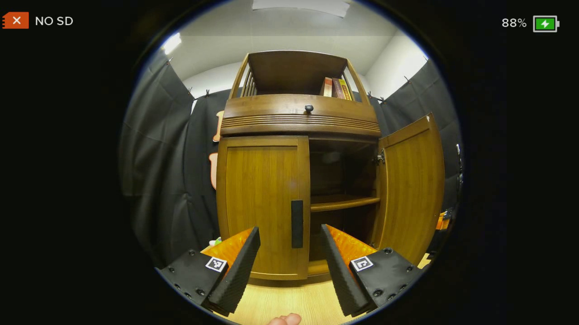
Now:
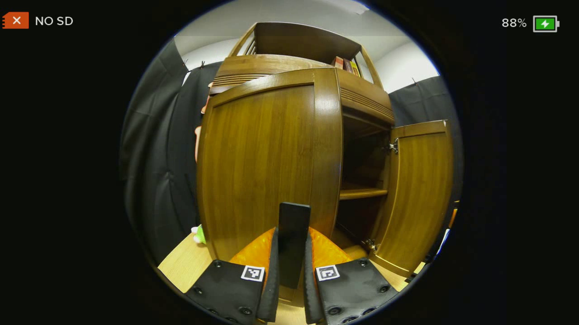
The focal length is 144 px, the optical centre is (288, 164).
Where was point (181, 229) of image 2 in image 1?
[198, 242]
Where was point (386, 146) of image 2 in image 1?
[375, 158]
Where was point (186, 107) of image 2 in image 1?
[197, 135]
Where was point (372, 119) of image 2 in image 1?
[354, 137]
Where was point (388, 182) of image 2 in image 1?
[380, 190]
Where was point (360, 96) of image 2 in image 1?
[340, 118]
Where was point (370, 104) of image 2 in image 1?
[351, 123]
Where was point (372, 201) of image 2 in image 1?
[368, 209]
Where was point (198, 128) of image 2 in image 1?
[212, 155]
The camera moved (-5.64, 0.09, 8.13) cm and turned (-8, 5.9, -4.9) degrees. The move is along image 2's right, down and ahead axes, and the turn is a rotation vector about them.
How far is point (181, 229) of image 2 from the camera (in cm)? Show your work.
Match in image 1: (198, 242)
Lens distortion: too large to triangulate
Depth by eye ≈ 75.2 cm
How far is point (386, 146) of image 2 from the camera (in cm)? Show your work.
Match in image 1: (375, 158)
Lens distortion: too large to triangulate
Depth by eye ≈ 39.6 cm
